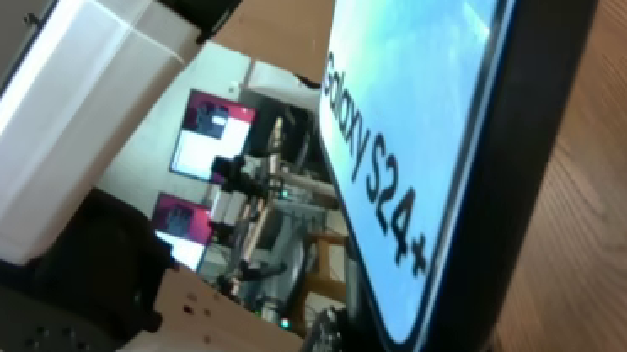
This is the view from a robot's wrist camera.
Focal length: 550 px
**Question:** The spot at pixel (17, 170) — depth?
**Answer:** About 286 millimetres

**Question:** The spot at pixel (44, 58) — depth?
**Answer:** About 253 millimetres

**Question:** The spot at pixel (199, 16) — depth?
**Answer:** About 225 millimetres

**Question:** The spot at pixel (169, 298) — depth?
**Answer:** About 386 millimetres

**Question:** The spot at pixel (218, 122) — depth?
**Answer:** About 3301 millimetres

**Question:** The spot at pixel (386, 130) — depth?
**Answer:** About 65 millimetres

